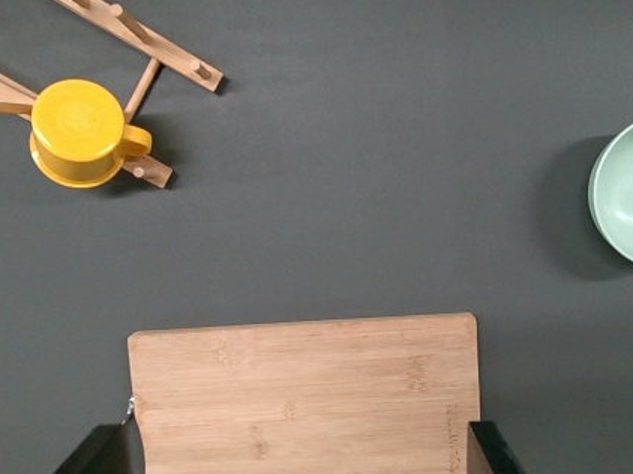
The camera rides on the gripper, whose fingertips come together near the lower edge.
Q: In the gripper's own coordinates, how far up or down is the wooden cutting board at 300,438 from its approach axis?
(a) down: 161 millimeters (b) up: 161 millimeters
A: (a)
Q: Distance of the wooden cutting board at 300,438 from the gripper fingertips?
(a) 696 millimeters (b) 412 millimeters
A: (b)
